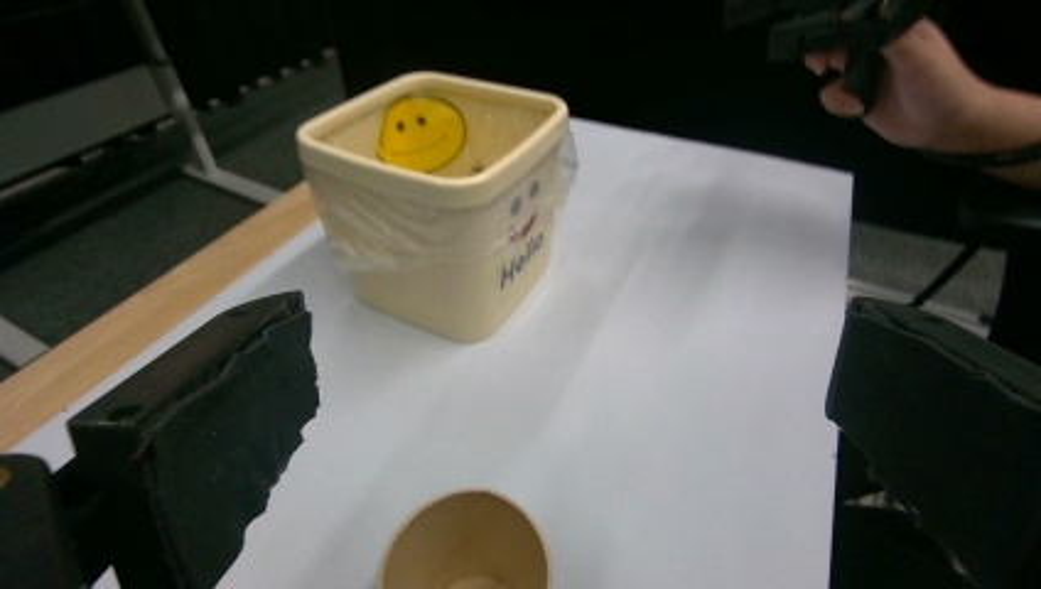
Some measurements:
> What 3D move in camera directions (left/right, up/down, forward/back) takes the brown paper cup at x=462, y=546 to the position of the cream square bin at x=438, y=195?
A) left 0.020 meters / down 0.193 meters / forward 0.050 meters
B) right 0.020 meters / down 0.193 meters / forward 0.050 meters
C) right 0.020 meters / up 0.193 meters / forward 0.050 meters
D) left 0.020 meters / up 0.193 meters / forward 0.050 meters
D
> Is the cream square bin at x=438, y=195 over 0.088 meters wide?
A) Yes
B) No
A
